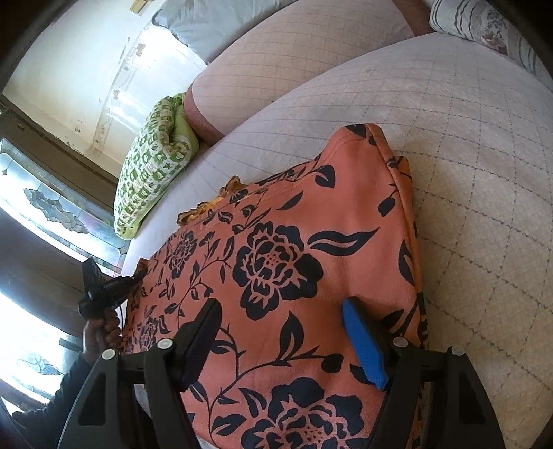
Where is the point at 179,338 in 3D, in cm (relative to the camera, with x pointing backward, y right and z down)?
(-7.8, -4.3, 4.2)

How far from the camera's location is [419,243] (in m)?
0.115

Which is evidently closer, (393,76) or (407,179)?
(407,179)

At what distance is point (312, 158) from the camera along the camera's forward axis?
226 millimetres

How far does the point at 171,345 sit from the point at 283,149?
27.4 centimetres

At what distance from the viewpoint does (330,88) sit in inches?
11.56

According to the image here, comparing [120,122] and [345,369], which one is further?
[120,122]

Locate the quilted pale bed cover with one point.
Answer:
(484, 172)

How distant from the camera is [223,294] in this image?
0.169 meters

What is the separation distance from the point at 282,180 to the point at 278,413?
0.197 m

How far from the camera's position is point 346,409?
0.075 metres

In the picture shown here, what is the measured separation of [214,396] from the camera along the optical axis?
0.396 ft

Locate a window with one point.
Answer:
(52,207)

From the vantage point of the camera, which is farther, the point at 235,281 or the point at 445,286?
the point at 235,281

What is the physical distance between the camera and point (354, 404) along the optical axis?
2.93 inches

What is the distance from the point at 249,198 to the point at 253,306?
0.127 m

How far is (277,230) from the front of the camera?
164 mm

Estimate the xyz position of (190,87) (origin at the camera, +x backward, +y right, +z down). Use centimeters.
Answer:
(-52.0, -29.4, -51.4)

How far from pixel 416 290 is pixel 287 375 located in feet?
0.271
